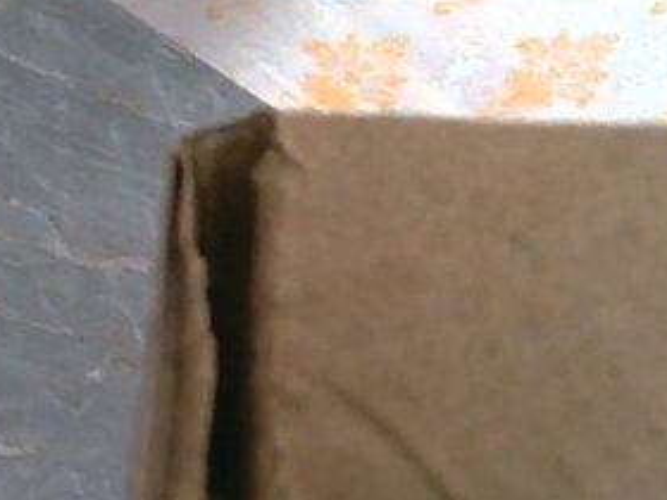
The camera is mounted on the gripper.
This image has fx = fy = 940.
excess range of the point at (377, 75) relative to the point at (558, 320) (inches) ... 14.8
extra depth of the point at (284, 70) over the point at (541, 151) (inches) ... 14.0
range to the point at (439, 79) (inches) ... 17.5
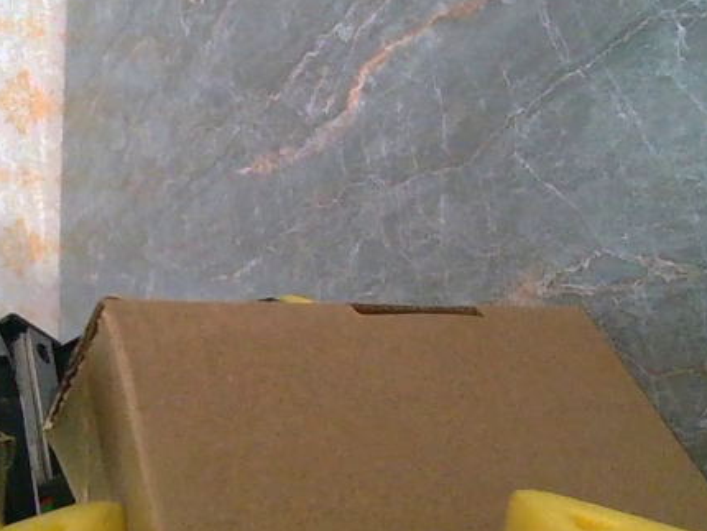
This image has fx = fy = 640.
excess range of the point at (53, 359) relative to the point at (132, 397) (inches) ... 3.0
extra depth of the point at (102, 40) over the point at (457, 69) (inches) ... 11.4
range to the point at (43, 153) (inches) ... 24.8
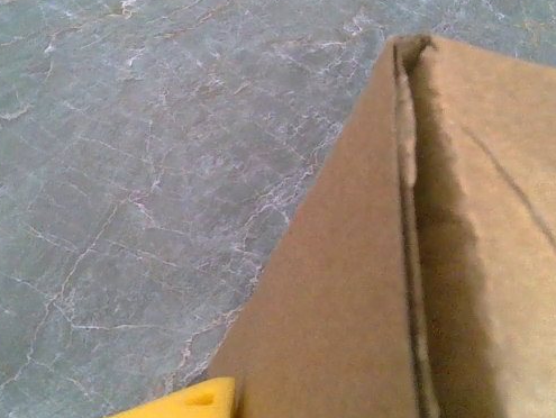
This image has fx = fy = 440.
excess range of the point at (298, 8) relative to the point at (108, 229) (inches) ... 4.1
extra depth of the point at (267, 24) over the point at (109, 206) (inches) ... 3.3
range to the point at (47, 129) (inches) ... 7.3
